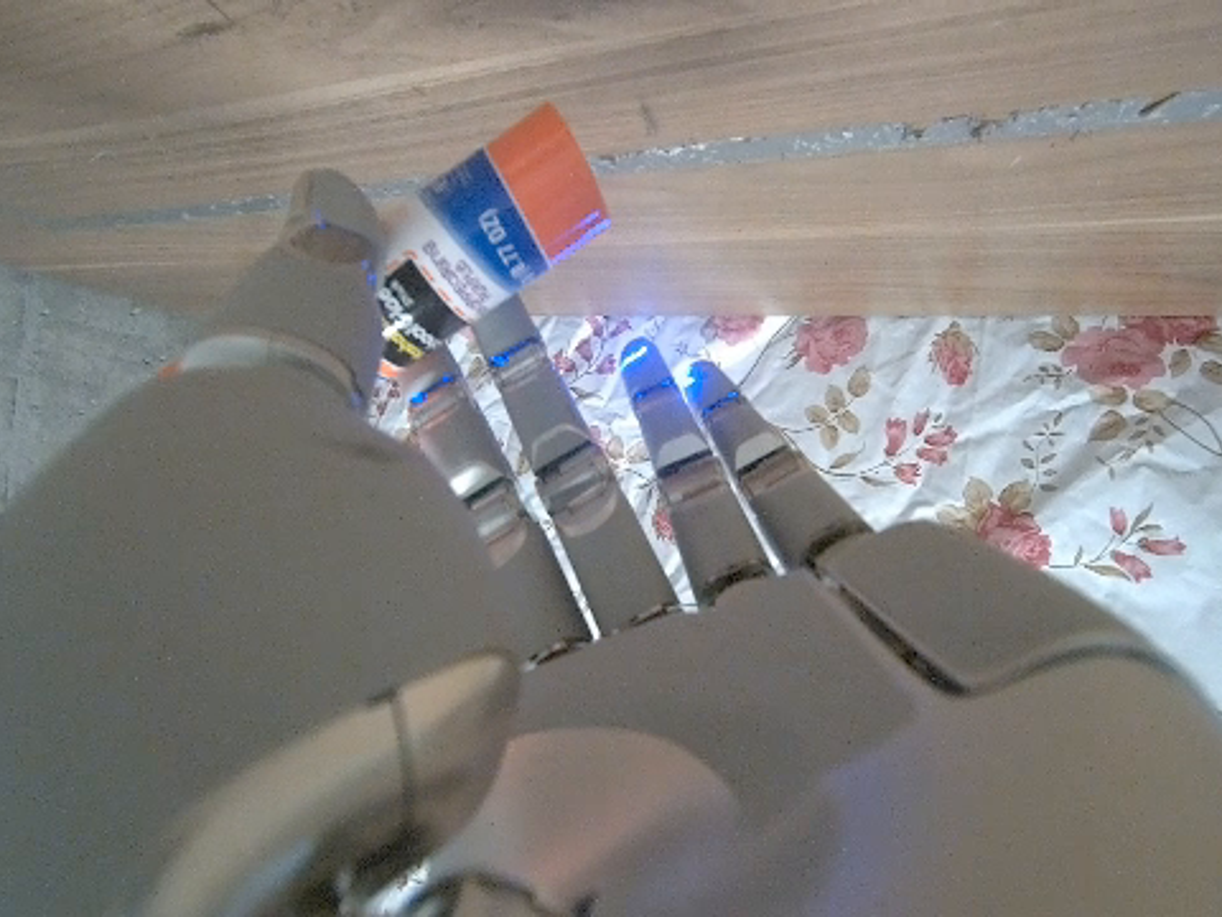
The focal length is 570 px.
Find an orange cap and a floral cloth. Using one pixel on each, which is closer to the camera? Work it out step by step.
Orange cap: pixel (535, 154), depth ~ 11.6 cm
Floral cloth: pixel (1202, 462), depth ~ 39.5 cm
Compare the depths: 11.6 < 39.5
Answer: orange cap
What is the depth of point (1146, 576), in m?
0.400
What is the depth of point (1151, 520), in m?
0.401
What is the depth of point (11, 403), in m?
0.616
